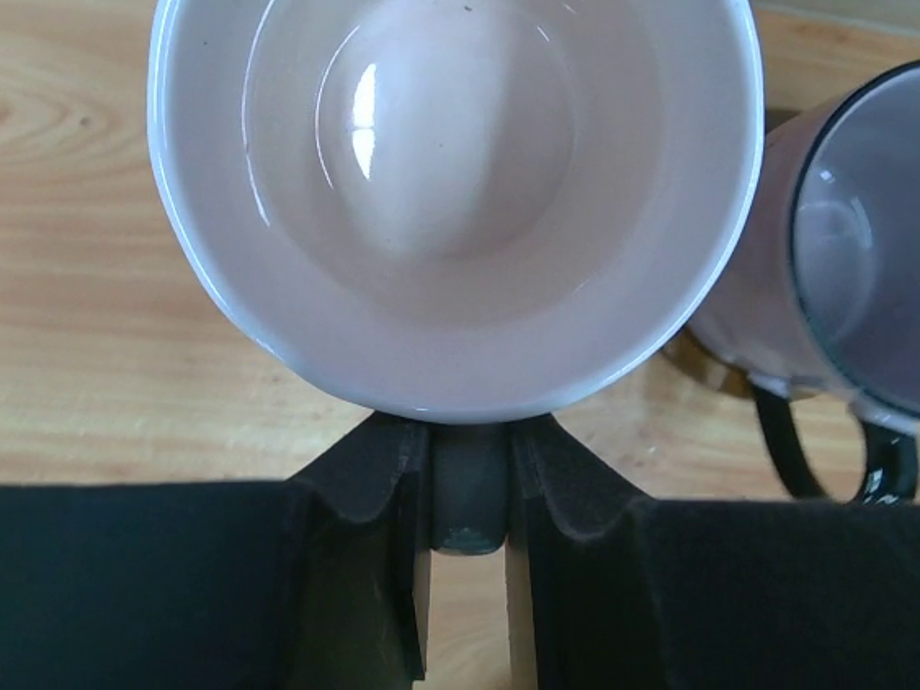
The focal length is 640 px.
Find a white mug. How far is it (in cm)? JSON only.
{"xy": [456, 134], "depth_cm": 13.0}
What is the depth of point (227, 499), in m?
0.03
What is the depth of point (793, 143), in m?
0.16
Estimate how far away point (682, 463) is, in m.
0.24
